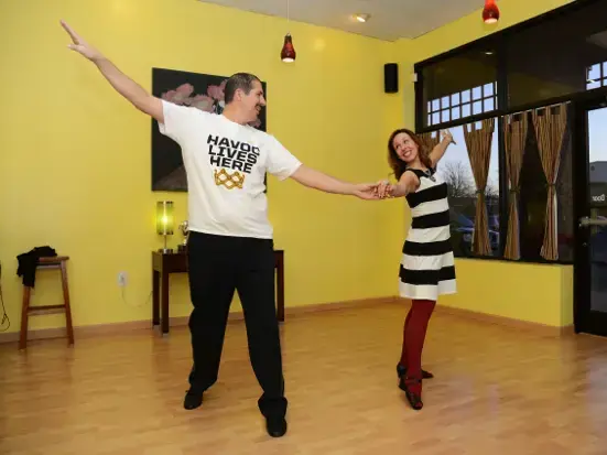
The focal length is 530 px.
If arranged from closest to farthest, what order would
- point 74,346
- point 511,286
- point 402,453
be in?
point 402,453, point 74,346, point 511,286

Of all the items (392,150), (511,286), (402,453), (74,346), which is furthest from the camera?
(511,286)

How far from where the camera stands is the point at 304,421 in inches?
98.3

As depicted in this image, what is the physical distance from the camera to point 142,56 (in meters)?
4.74

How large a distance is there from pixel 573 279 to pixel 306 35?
3.48 meters

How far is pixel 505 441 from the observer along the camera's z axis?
2.26m

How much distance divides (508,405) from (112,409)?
6.52ft

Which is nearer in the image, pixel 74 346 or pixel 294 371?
pixel 294 371

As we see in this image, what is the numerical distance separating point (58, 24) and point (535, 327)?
15.5ft

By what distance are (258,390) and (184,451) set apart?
2.68ft

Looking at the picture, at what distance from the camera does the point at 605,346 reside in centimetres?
396

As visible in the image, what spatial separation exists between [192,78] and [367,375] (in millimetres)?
3140

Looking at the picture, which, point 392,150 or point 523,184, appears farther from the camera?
point 523,184

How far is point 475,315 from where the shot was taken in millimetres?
5159

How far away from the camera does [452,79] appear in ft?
18.5

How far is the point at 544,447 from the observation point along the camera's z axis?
7.17ft

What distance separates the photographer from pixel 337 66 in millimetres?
5776

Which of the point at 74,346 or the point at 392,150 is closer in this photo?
the point at 392,150

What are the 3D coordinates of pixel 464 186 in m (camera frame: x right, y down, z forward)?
(1.66, -0.42, 5.52)

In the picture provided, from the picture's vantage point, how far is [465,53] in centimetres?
546

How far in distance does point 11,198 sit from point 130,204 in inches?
36.0

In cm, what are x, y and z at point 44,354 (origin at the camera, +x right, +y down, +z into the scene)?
(-186, 91, 384)

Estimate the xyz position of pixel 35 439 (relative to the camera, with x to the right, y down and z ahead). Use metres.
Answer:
(-1.15, 0.91, 2.30)
